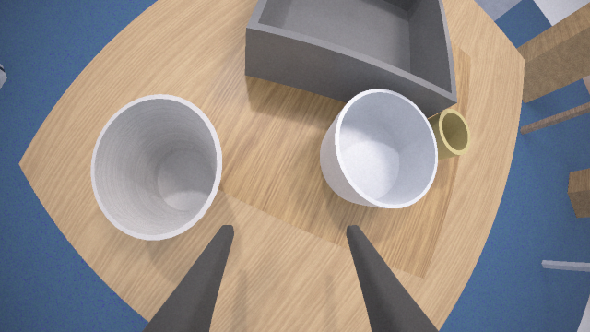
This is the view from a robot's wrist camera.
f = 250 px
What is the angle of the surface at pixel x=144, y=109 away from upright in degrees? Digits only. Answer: 9
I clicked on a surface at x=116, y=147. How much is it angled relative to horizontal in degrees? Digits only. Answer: 82
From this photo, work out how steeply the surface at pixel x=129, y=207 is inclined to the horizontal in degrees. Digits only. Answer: 81
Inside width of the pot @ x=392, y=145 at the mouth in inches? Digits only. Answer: 3.7
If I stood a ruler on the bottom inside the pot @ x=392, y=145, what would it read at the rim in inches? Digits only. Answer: 2.1
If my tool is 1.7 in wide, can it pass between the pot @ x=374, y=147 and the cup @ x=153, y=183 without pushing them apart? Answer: yes
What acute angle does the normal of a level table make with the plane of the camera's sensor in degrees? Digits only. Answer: 76
